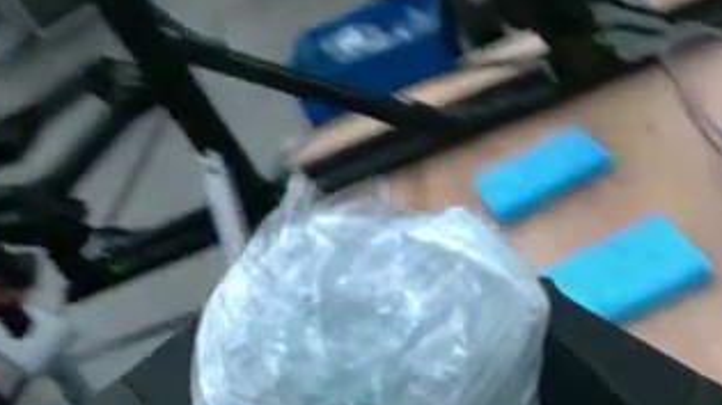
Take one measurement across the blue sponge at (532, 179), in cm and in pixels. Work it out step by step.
Real size ≈ 10.4 cm
Edges: (486, 203), (598, 145)
Size in pixels = √((598 − 486)² + (203 − 145)²) = 126 px
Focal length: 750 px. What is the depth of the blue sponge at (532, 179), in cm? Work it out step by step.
Distance = focal length × real size / size in pixels = 750 × 10.4 / 126 = 61.9 cm
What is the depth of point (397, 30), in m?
2.393
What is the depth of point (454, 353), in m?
0.080
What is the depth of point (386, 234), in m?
0.092
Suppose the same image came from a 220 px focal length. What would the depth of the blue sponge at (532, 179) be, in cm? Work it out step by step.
Distance = focal length × real size / size in pixels = 220 × 10.4 / 126 = 18.2 cm
